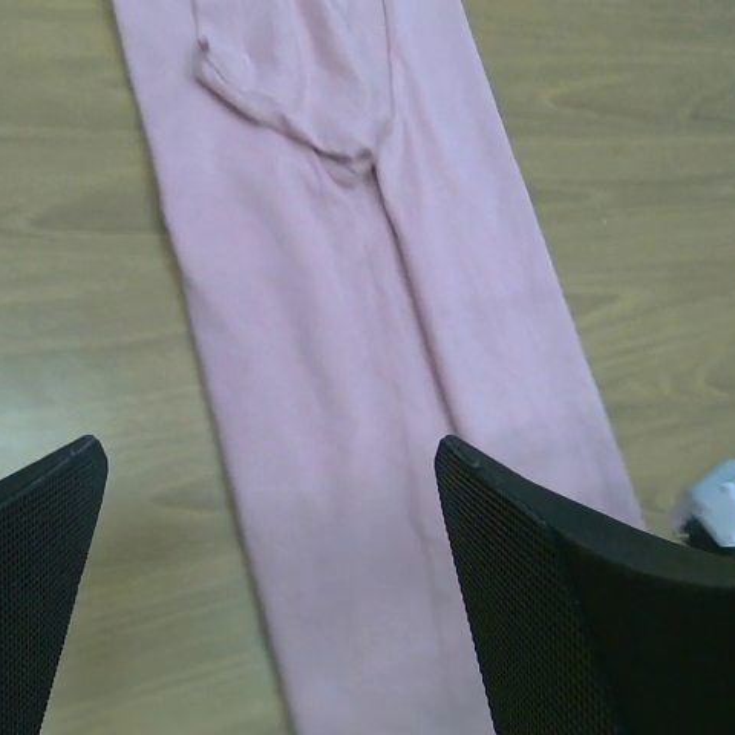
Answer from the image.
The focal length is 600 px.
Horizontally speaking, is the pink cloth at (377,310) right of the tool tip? Yes
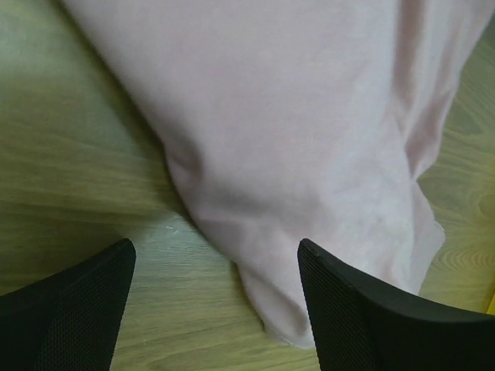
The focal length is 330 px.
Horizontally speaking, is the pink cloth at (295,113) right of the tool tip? Yes
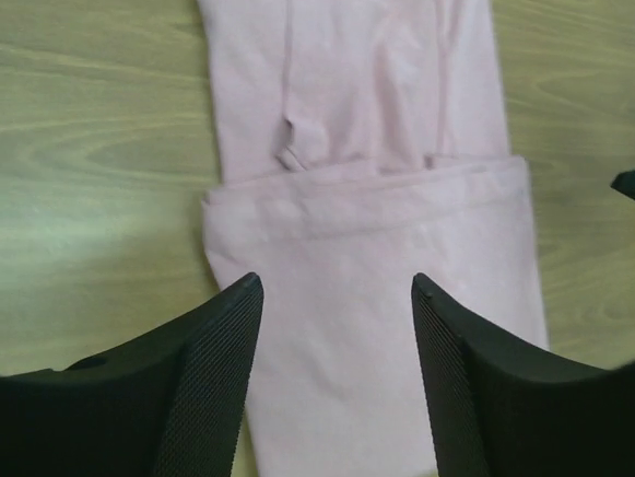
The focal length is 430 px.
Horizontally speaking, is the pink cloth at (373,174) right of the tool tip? Yes
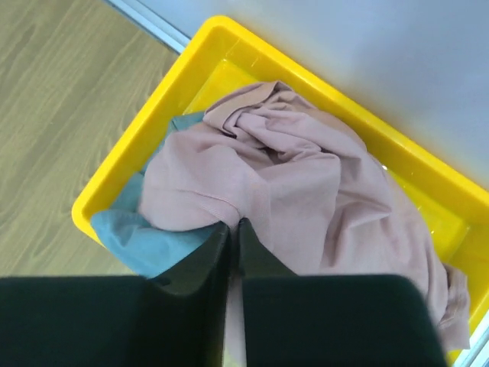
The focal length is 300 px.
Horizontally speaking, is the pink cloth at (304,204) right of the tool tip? Yes
